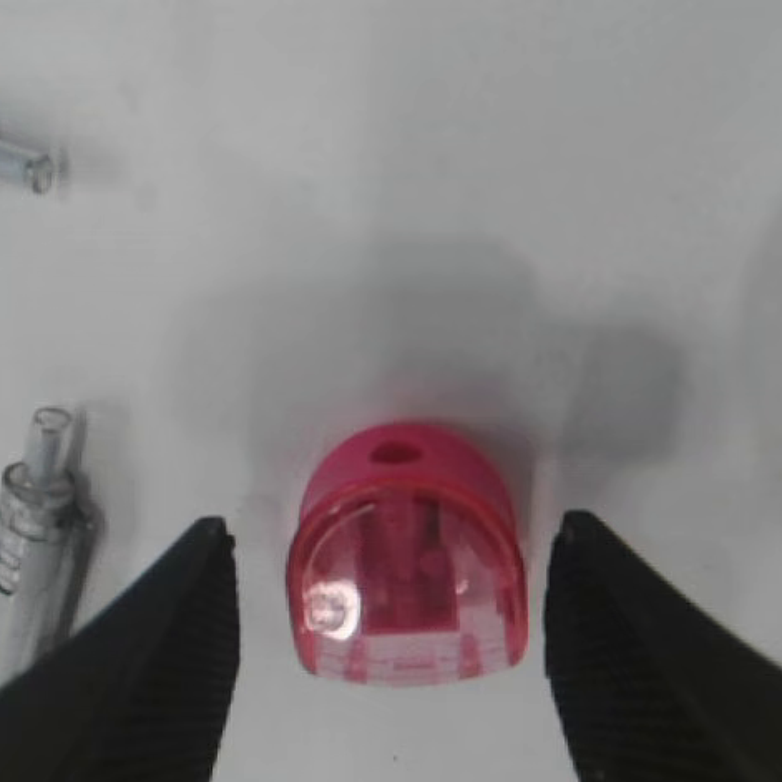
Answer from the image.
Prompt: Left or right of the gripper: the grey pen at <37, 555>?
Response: Left.

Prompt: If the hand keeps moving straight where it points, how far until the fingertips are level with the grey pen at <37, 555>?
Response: 1.0 centimetres.

